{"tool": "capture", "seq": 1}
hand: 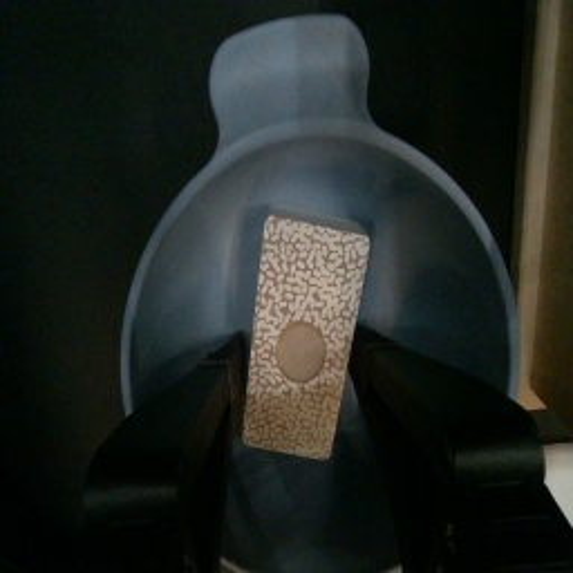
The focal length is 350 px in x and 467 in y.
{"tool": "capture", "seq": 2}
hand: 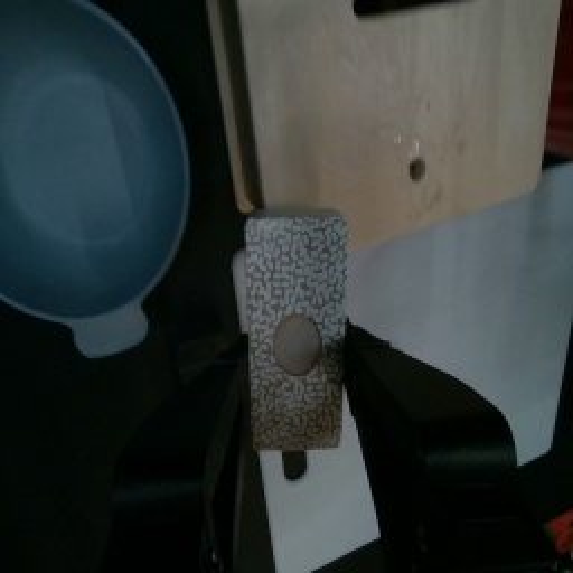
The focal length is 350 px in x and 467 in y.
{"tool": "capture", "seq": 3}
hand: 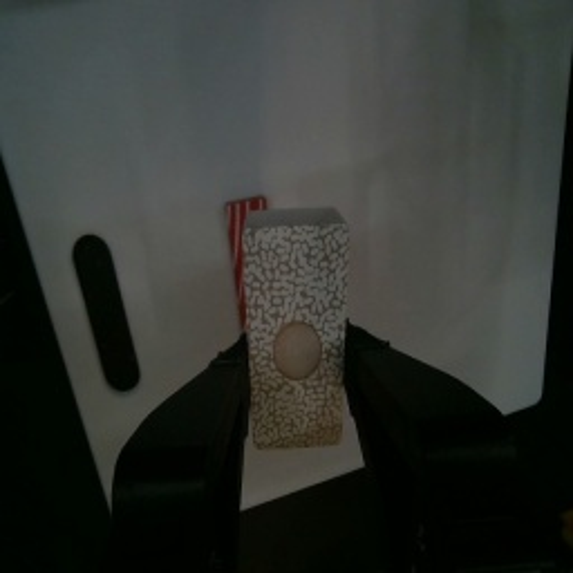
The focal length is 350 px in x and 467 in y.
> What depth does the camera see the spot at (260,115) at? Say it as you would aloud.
nine inches
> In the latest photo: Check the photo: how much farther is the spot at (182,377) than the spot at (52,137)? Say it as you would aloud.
two inches
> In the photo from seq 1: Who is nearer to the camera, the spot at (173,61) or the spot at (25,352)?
the spot at (173,61)
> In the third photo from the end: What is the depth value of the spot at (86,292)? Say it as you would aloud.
seven inches
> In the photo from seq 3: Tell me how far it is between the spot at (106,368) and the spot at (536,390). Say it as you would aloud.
fourteen inches
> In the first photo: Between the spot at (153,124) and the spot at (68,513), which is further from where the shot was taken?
the spot at (68,513)
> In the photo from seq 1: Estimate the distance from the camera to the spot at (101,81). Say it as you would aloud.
six inches
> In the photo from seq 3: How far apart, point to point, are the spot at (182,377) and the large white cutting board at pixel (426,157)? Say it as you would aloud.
eight inches
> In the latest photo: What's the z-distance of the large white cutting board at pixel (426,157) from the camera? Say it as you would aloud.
nine inches
